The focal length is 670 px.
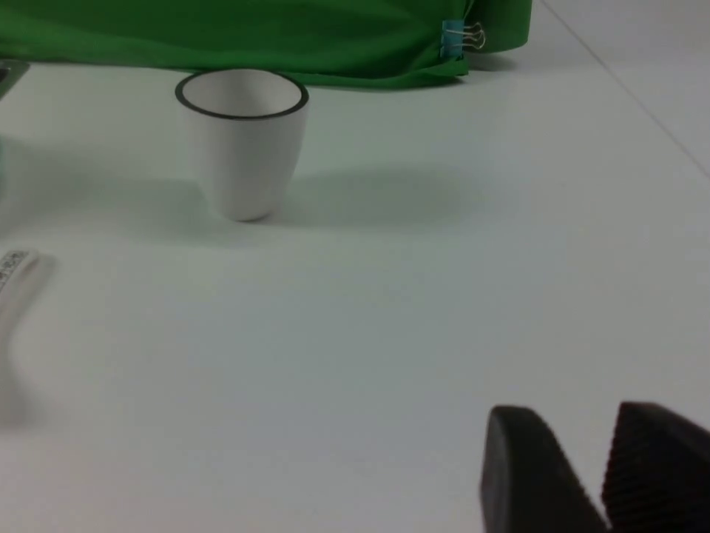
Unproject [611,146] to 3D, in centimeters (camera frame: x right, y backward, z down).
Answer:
(21.1, -56.5, -9.9)

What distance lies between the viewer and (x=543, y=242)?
436 mm

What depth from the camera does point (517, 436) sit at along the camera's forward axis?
99mm

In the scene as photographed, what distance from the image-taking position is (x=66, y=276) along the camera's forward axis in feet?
1.198

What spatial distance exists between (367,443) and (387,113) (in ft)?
1.174

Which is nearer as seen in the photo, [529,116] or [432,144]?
[432,144]

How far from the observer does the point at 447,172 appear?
50.4 cm

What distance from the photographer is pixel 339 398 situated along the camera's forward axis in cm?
31.2

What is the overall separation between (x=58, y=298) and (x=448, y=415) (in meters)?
0.210

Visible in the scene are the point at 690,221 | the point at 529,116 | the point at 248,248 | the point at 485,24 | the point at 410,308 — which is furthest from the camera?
the point at 485,24

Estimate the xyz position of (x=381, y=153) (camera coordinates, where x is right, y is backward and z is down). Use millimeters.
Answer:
(20, -520, -87)

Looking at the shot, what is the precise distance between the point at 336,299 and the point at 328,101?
10.73 inches

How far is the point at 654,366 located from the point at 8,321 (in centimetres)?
32.8

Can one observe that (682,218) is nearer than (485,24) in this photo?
Yes

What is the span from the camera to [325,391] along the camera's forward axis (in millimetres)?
314

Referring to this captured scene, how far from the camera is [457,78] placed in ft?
2.166

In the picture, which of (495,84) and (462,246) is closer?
(462,246)

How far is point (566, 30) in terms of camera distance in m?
0.825

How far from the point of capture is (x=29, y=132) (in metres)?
0.495

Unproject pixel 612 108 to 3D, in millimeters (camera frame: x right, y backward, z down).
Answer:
(236, -630, -145)

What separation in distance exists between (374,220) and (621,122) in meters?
0.293

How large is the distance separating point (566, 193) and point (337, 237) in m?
0.181

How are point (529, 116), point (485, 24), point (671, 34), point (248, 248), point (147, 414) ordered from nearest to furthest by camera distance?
1. point (147, 414)
2. point (248, 248)
3. point (529, 116)
4. point (485, 24)
5. point (671, 34)
